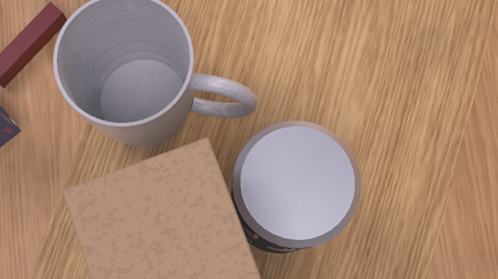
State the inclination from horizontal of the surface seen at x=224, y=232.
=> about 0 deg
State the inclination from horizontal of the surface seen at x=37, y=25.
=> about 0 deg
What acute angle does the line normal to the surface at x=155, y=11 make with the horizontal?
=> about 1 deg
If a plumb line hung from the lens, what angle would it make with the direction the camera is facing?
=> about 11 deg
